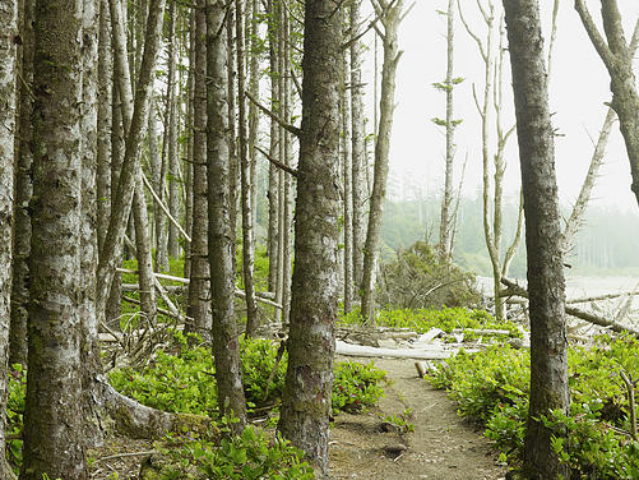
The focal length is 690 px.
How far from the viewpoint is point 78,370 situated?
3.61 metres

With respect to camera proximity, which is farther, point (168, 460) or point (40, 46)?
point (168, 460)

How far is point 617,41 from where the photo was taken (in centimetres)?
557

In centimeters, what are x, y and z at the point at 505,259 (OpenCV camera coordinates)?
(316, 34, 1147)

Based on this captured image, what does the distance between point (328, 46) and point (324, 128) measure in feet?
1.68

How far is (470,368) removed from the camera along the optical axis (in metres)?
7.90

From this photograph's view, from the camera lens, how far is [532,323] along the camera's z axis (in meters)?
4.34

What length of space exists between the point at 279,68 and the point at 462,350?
5372 millimetres

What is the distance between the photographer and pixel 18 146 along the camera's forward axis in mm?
3794

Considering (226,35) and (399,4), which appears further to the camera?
(399,4)

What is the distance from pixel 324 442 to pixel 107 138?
5.89 metres

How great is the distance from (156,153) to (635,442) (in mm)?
16358

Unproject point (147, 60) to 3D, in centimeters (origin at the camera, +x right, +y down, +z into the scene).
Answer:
(-132, -140, 556)

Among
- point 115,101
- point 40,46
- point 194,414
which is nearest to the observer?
point 40,46

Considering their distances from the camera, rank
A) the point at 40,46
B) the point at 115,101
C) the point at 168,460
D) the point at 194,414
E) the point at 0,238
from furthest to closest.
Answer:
1. the point at 115,101
2. the point at 194,414
3. the point at 168,460
4. the point at 40,46
5. the point at 0,238

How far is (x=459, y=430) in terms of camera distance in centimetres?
683

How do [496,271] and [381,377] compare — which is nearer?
[381,377]

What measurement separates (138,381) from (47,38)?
3.34 meters

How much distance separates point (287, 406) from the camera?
4.33m

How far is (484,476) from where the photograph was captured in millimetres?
5471

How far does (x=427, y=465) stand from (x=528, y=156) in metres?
2.95

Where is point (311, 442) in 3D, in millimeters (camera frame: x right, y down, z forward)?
(-32, 1219, 4298)

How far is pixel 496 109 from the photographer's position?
38.7 ft
